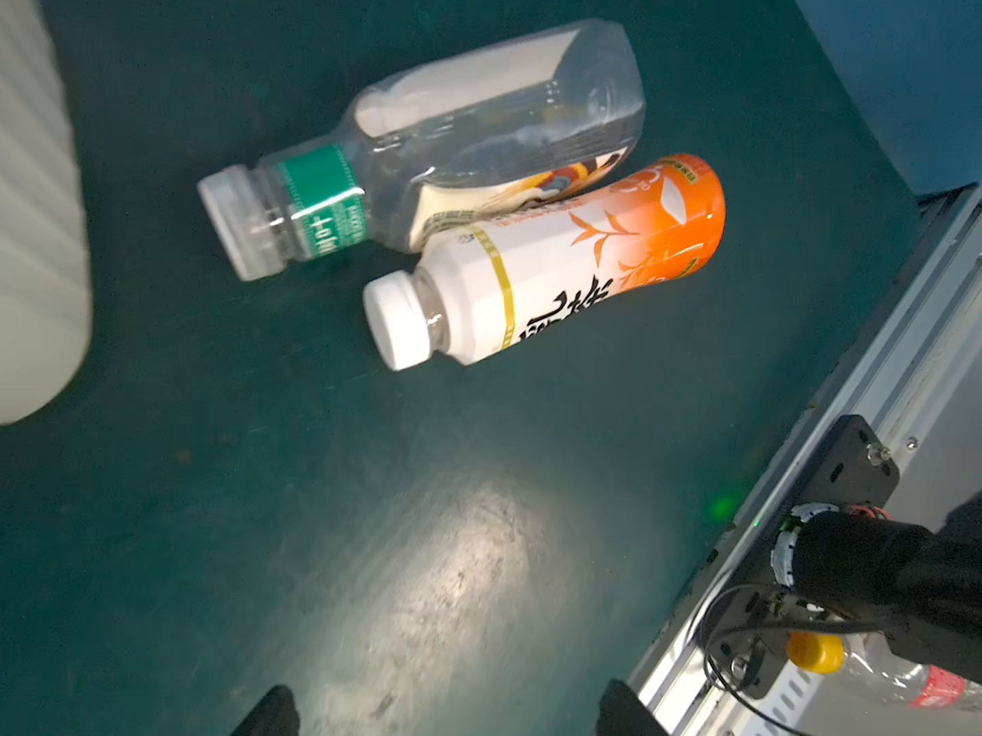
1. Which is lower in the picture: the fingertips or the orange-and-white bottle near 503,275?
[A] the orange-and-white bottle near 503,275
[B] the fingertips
B
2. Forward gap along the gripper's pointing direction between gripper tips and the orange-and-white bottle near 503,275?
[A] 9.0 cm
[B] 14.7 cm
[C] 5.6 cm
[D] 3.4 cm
B
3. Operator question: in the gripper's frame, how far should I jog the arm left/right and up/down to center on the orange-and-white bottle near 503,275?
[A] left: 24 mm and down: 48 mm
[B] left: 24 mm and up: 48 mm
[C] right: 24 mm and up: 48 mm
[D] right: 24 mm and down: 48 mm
C
